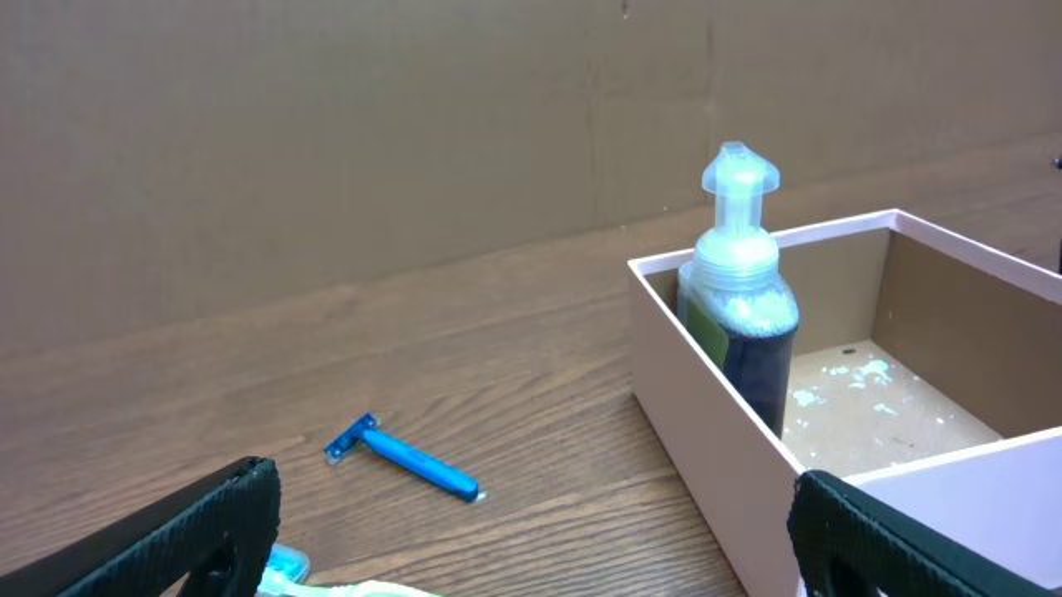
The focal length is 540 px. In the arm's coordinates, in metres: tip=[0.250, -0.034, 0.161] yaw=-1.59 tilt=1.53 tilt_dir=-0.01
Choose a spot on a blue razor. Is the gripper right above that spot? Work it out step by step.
Blue razor: pixel (400, 453)
Where the gripper would land: below the picture
Error right in the picture ≈ -0.103 m
Error up in the picture ≈ 0.182 m
Picture right, in the arm's axes = (cos(yaw), sin(yaw)) = (cos(-1.59), sin(-1.59)) = (-0.019, -1.000)
Picture up, in the arm's axes = (-sin(yaw), cos(yaw)) = (1.000, -0.019)
Move = error right × picture right + error up × picture up = -0.103 × (-0.019, -1.000) + 0.182 × (1.000, -0.019) = (0.184, 0.100) m
New position = tip + move = (0.250, -0.034) + (0.184, 0.100) = (0.434, 0.066) m
Length of the move = √(0.184² + 0.100²) = 0.209 m
Lined up (within 0.02 m)? 0.209 ≥ 0.02, so no
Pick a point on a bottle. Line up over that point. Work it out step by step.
Bottle: pixel (739, 309)
Where the gripper would land: below the picture
Error right in the picture ≈ 0.097 m
Error up in the picture ≈ 0.170 m
Picture right, in the arm's axes = (cos(yaw), sin(yaw)) = (cos(-1.59), sin(-1.59)) = (-0.019, -1.000)
Picture up, in the arm's axes = (-sin(yaw), cos(yaw)) = (1.000, -0.019)
Move = error right × picture right + error up × picture up = 0.097 × (-0.019, -1.000) + 0.170 × (1.000, -0.019) = (0.168, -0.100) m
New position = tip + move = (0.250, -0.034) + (0.168, -0.100) = (0.418, -0.134) m
Length of the move = √(0.168² + (-0.100)²) = 0.196 m
Already lined up (within 0.02 m)? 0.196 ≥ 0.02, so no
